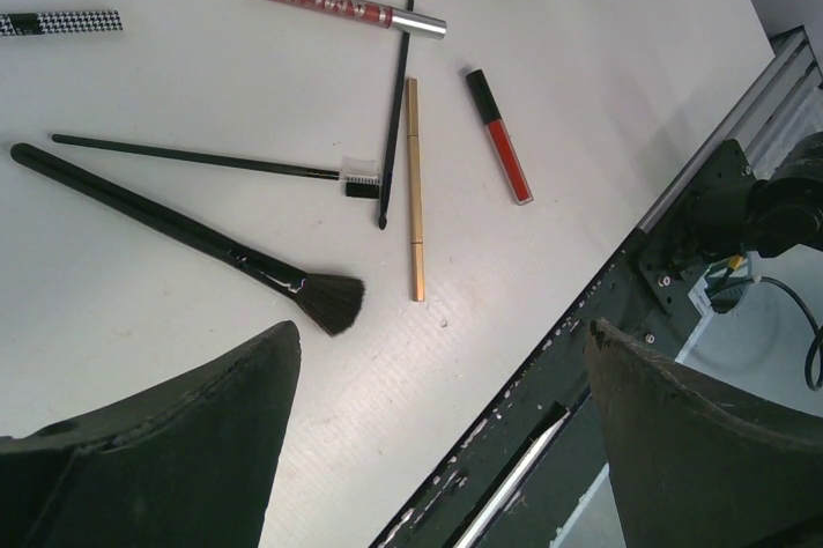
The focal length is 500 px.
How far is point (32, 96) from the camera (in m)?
0.247
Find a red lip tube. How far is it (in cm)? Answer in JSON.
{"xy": [482, 97], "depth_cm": 36.3}
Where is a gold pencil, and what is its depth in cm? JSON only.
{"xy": [412, 80], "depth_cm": 34.1}
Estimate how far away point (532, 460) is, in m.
0.386
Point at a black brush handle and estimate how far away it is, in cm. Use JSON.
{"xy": [163, 219], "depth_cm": 26.6}
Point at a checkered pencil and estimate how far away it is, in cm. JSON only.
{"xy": [84, 21], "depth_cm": 25.5}
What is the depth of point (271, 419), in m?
0.123
